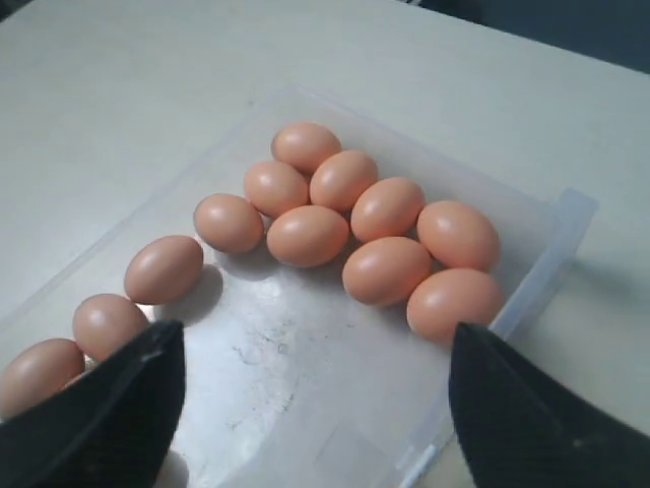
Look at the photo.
Next, the distance between pixel [641, 352] and pixel [379, 150]. I need it in mm. No need to be exact.
Answer:
215
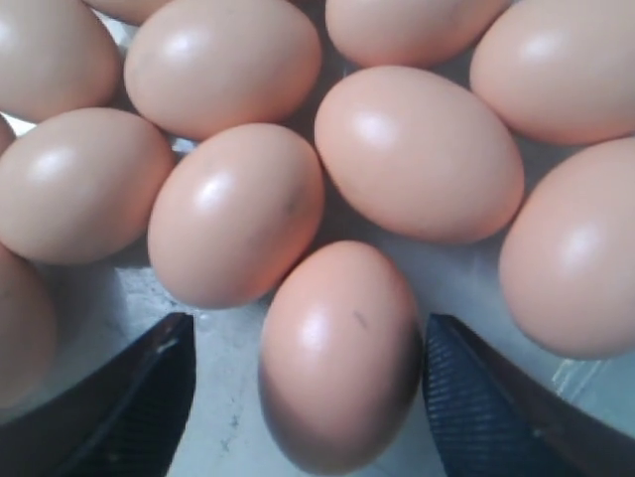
Next, the distance between pixel [213, 186] and pixel [85, 119]. I need it in mm. No need to be exact.
Answer:
43
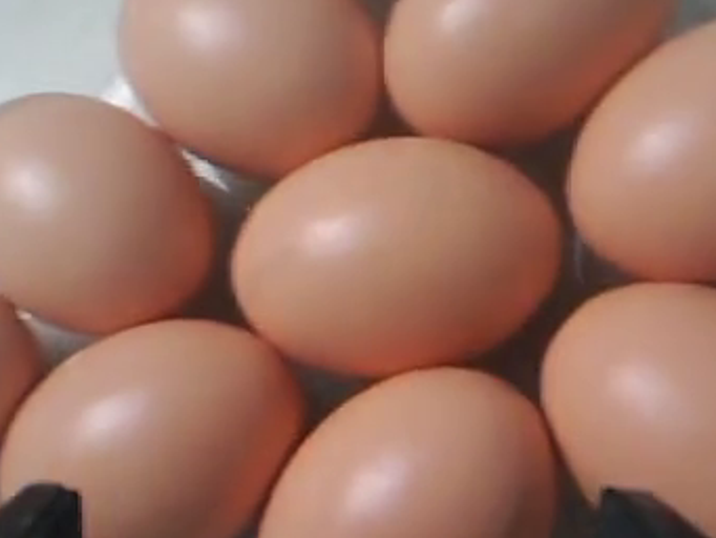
Next, the distance between pixel [234, 85] and pixel [469, 486]. I need it in mm. No need to be exact.
Answer:
81
